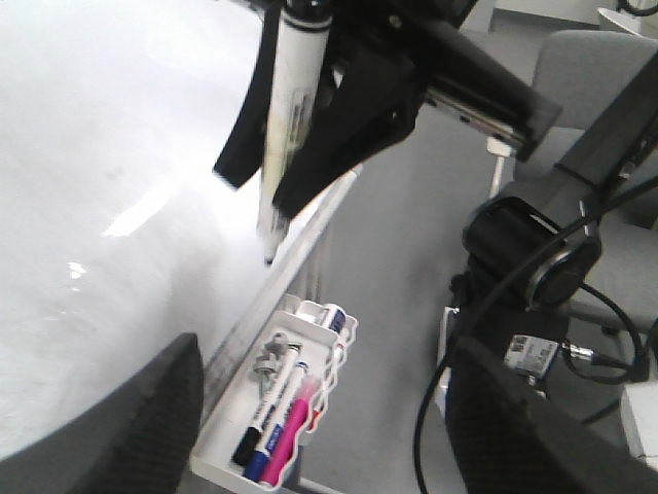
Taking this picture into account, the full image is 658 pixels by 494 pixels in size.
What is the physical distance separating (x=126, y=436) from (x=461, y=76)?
0.548 ft

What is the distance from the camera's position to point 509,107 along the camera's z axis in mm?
189

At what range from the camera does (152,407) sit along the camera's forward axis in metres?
0.081

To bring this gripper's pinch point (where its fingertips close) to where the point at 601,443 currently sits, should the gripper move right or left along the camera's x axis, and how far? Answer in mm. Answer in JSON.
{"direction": "right", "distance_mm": 42}

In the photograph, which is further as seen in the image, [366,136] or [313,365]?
[313,365]

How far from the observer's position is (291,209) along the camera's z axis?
20.2 centimetres

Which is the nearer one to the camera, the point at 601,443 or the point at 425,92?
the point at 601,443

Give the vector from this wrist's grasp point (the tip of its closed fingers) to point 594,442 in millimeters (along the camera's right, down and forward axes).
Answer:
(41, 0, -39)

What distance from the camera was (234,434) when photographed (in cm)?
48.2

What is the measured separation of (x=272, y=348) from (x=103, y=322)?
0.281 m

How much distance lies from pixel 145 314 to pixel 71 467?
0.886 feet

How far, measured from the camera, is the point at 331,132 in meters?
0.193

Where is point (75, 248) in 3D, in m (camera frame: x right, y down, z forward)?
(-0.147, 0.013, 0.295)

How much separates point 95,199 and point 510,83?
0.250m

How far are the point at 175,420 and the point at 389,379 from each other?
4.788 feet

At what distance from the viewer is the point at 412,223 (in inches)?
83.23

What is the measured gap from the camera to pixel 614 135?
1.418ft

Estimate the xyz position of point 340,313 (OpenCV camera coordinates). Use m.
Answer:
(0.015, 0.121, 0.708)

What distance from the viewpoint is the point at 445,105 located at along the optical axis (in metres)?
0.202

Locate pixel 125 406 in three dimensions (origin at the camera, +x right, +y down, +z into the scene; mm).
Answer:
(-31, 28, 79)

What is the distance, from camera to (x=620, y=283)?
44.03 inches

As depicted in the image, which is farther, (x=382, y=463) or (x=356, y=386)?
(x=356, y=386)

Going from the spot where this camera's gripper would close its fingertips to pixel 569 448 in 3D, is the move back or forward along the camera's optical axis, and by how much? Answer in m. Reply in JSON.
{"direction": "back", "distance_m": 0.041}

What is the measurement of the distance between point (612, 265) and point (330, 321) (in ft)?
2.646

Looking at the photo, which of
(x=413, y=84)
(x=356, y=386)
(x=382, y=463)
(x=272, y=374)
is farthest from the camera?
(x=356, y=386)

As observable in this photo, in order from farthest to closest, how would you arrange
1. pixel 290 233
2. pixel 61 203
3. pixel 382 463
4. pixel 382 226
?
1. pixel 382 226
2. pixel 382 463
3. pixel 290 233
4. pixel 61 203

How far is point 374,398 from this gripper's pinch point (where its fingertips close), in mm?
1378
